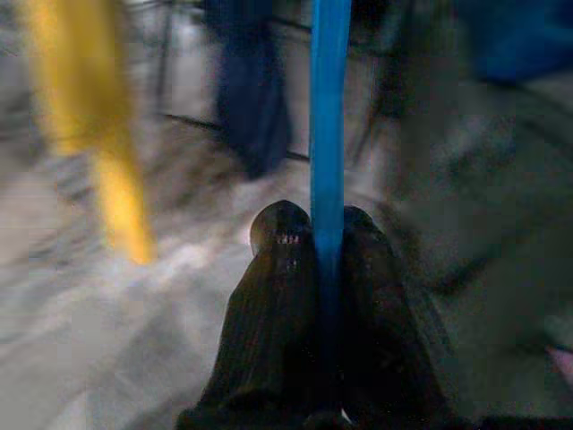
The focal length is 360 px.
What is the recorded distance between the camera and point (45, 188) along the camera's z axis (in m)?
0.838

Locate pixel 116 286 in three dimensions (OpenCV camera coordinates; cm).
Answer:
(-35.5, 15.7, 74.9)

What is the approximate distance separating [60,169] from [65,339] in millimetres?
423

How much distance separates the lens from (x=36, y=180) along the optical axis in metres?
0.844

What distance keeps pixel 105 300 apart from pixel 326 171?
780 millimetres

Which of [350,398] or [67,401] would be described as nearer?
[350,398]

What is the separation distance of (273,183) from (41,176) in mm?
567

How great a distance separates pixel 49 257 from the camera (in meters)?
0.760

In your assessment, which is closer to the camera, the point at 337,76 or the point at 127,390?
the point at 337,76

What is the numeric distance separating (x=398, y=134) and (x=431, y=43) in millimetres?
219

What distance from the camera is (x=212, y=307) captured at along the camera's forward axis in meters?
0.762

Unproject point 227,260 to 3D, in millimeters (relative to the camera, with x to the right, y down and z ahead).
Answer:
(-137, 114, 831)

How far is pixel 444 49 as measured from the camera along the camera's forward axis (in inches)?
30.63

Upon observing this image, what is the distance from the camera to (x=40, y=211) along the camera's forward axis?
80.7 cm

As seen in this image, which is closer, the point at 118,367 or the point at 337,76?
the point at 337,76

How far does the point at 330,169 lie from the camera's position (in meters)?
0.071

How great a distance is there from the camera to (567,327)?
359 mm
